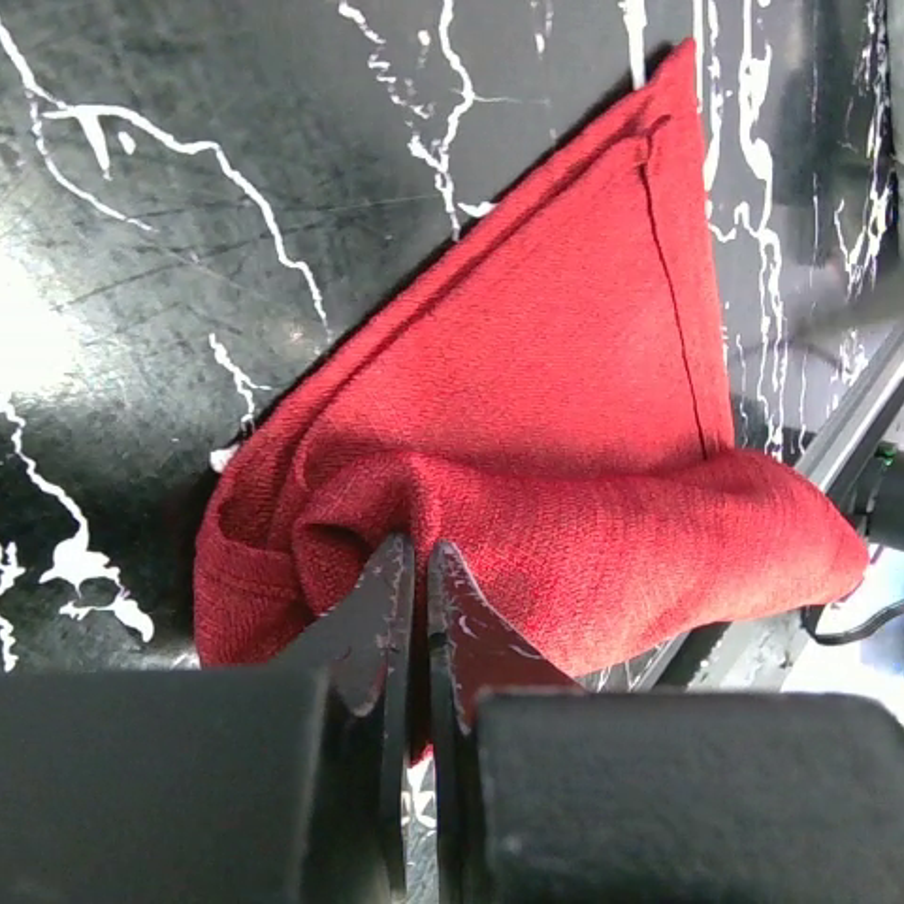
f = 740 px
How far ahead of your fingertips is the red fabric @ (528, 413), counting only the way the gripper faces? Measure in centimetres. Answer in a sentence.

The red fabric lies ahead of the gripper tips, along the gripper axis, by 5.6 cm.

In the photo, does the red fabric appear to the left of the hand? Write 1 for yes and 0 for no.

0

